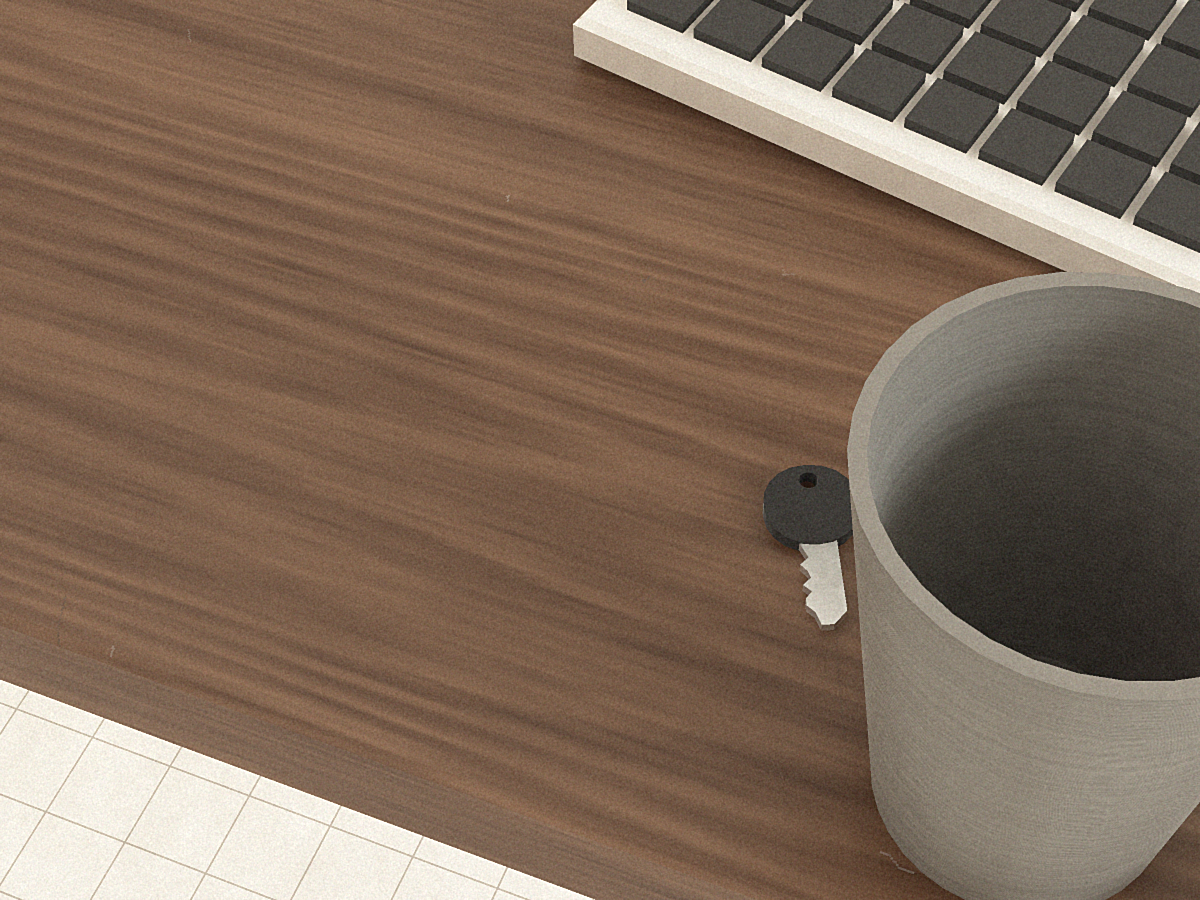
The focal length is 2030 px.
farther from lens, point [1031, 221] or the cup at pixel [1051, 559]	Point [1031, 221].
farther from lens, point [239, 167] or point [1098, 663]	Point [239, 167].
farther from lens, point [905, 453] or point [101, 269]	Point [101, 269].
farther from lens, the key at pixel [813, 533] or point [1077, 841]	The key at pixel [813, 533].
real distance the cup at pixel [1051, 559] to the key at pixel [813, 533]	56 mm.
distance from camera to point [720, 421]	435 mm.
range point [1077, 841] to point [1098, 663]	63 mm.
